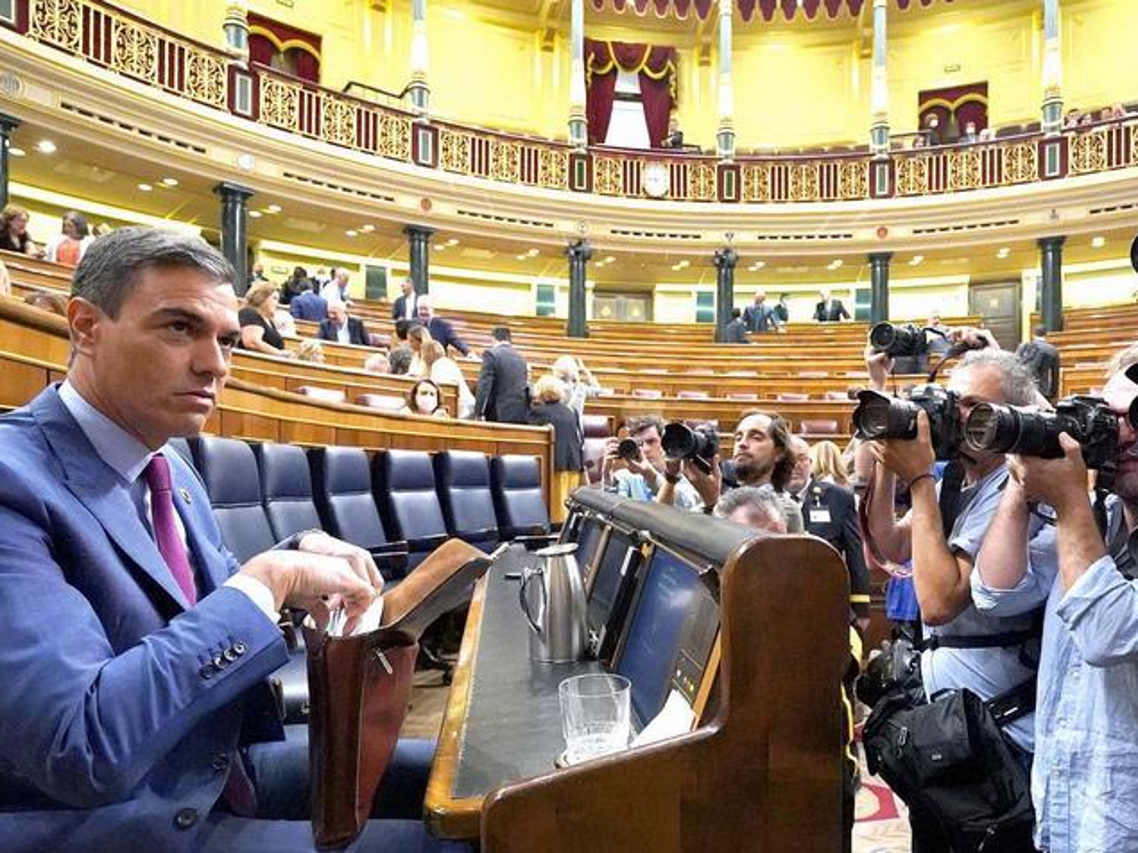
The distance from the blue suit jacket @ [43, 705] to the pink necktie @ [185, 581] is 0.46 m.
